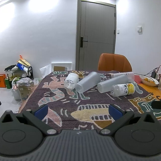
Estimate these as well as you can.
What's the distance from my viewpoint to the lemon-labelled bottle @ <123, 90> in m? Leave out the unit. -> 0.41
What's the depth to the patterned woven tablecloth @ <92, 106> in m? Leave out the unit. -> 0.37
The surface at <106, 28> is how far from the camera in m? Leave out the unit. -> 1.73
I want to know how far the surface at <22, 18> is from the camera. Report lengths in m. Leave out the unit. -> 1.40
